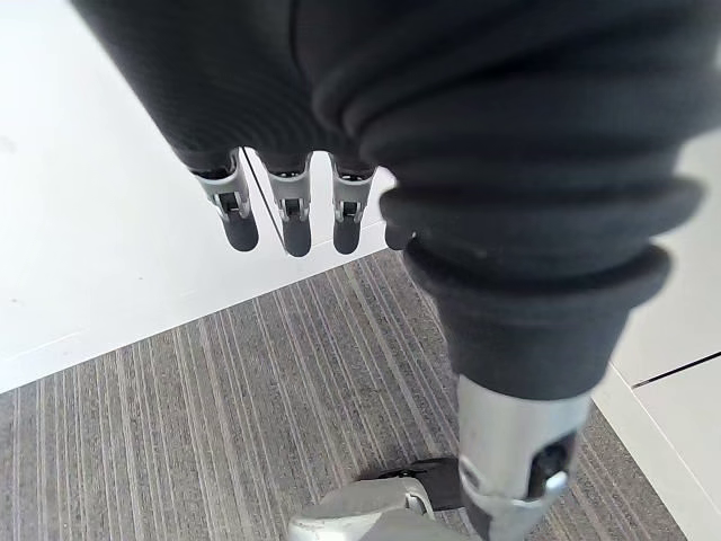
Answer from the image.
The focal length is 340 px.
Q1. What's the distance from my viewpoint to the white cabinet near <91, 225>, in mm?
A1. 385mm

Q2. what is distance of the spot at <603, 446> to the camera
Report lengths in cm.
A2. 50.9cm

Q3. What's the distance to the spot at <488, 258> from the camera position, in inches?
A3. 2.4in

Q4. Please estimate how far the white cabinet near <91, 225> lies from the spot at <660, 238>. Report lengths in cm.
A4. 58.3cm

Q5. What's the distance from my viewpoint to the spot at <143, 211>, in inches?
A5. 15.6in

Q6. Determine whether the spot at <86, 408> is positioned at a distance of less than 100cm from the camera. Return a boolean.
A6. true

